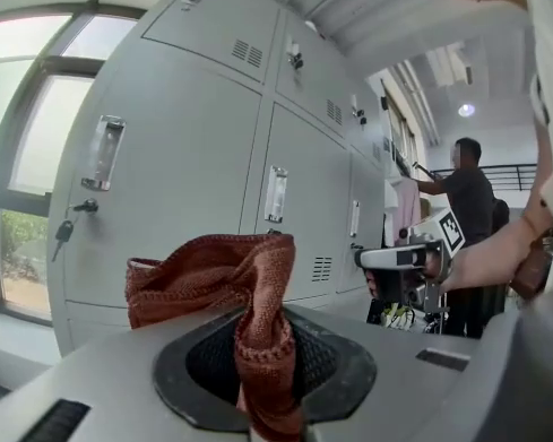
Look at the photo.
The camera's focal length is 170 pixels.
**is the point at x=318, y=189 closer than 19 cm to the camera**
No

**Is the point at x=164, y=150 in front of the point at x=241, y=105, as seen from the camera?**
Yes

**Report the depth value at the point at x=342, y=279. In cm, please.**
Approx. 48.0 cm

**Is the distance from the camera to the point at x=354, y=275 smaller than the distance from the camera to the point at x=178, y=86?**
No

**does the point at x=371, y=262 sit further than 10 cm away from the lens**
Yes

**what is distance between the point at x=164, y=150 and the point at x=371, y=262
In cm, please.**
Approx. 33.7 cm

